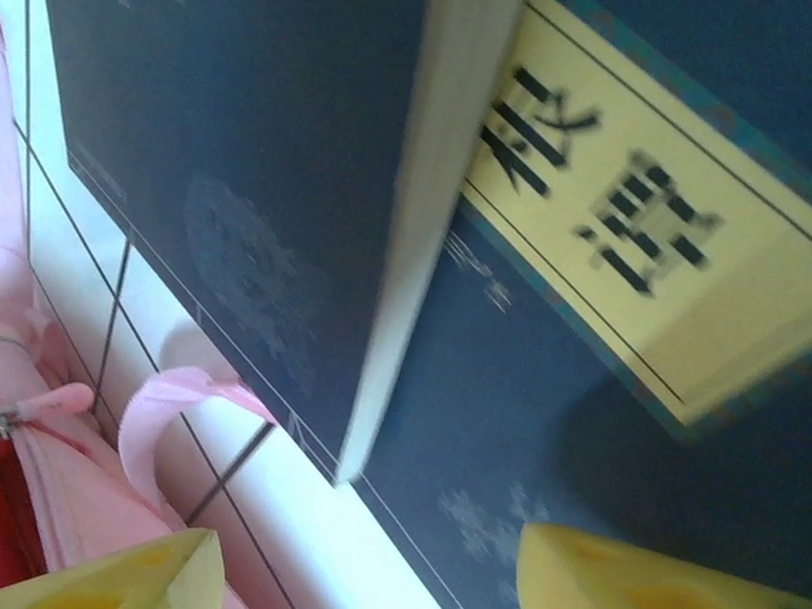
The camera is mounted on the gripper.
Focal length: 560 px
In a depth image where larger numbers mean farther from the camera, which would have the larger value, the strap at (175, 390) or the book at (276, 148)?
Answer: the strap
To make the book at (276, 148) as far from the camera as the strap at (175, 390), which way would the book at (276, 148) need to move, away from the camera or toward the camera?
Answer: away from the camera
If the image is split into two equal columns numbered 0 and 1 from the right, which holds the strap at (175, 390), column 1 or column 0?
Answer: column 1
